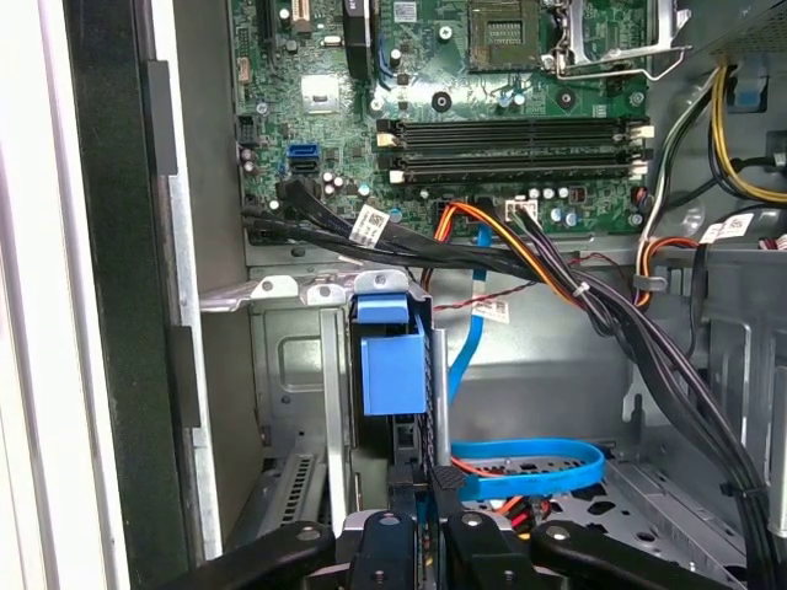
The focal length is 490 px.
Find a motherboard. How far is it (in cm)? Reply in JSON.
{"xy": [413, 105], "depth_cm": 29.0}
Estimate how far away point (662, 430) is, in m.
0.302
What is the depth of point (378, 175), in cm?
29.2
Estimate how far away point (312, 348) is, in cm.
31.6
